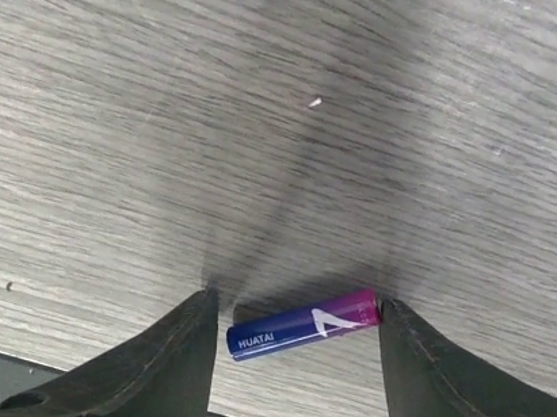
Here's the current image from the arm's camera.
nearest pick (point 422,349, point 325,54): Point 422,349.
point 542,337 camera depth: 14.8 centimetres.
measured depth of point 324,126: 12.6 centimetres.
